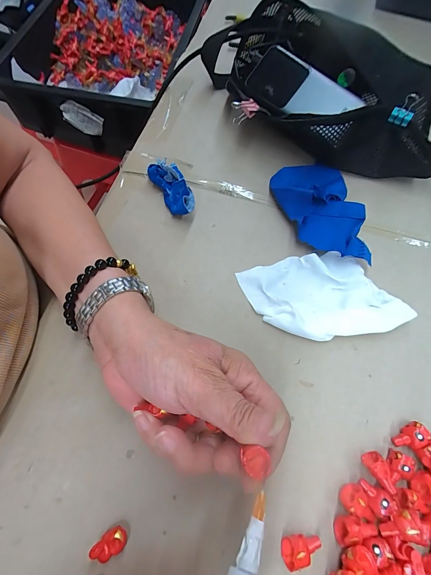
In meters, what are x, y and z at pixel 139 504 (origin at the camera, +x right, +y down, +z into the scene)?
(-0.052, 0.147, 0.198)

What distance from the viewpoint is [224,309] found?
0.834ft

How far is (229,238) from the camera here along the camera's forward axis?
28.5 centimetres

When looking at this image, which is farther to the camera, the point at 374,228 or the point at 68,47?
the point at 68,47

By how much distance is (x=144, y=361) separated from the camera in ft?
0.537

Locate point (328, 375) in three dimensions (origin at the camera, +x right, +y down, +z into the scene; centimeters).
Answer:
(9.3, 7.2, 23.9)

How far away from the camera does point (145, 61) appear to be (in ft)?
1.877

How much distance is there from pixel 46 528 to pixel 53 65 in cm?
76.9

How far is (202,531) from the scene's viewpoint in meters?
0.191

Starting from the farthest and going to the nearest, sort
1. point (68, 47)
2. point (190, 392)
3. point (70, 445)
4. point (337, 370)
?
point (68, 47) → point (337, 370) → point (70, 445) → point (190, 392)

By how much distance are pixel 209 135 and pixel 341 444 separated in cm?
34.1

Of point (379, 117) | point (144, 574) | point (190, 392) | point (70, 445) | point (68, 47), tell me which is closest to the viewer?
point (190, 392)

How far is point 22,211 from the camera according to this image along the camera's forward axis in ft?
0.815

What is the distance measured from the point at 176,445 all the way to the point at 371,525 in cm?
14.7

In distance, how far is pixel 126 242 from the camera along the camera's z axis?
0.918ft

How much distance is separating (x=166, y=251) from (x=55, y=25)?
0.633m

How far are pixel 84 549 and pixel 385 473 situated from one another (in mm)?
206

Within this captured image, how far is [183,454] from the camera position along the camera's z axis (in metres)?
0.164

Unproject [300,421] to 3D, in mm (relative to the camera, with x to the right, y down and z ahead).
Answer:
(66, 103, 224)

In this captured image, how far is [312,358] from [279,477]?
0.297 feet

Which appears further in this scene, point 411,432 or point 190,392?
point 411,432

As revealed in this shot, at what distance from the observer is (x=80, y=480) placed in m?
0.201

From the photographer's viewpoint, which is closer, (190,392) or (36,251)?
(190,392)
